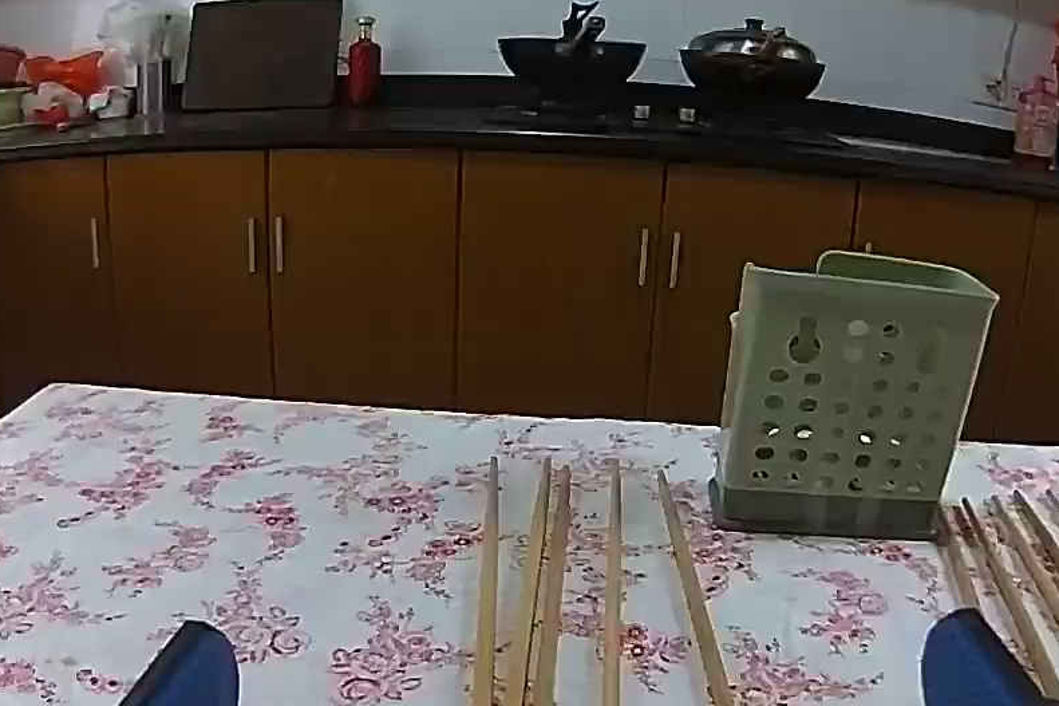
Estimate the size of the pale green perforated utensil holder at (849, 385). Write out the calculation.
Real size ~ 15.6 cm
Edges: (837, 536), (873, 254)
Size in pixels = sqrt((873 - 837)**2 + (536 - 254)**2) = 284 px
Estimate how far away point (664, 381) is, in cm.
163.1
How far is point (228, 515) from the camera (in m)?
0.404
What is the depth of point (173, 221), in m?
1.489
